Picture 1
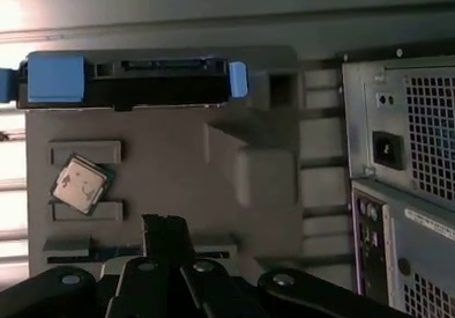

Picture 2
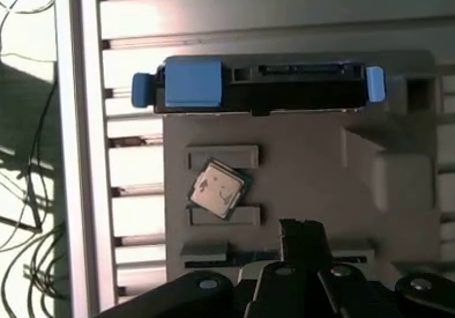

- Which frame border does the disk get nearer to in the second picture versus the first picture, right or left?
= right
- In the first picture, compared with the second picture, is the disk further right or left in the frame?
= left
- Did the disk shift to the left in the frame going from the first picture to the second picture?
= no
